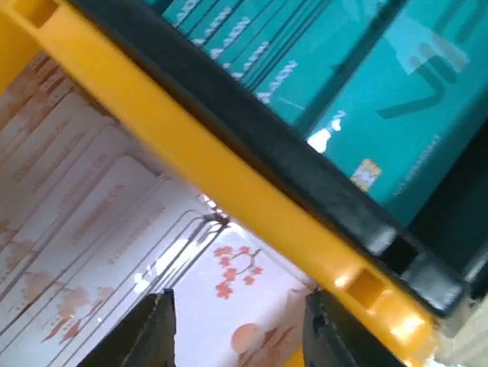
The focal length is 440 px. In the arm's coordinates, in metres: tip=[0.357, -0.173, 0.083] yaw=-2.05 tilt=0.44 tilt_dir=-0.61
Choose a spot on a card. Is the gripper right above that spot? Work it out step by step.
Card: pixel (6, 258)
Going straight down, the gripper lands at: (228, 256)
Offset right in the image ≈ -0.078 m
Offset up in the image ≈ 0.001 m
Image right, in the arm's axes = (cos(yaw), sin(yaw)) = (cos(-2.05), sin(-2.05)) = (-0.461, -0.887)
Image up, in the arm's axes = (-sin(yaw), cos(yaw)) = (0.887, -0.461)
Move = offset right × image right + offset up × image up = -0.078 × (-0.461, -0.887) + 0.001 × (0.887, -0.461) = (0.037, 0.069) m
Target = tip + move = (0.357, -0.173) + (0.037, 0.069) = (0.394, -0.104) m
Length of the move = √(0.037² + 0.069²) = 0.078 m
Lined up (within 0.02 m)? 0.078 ≥ 0.02, so no
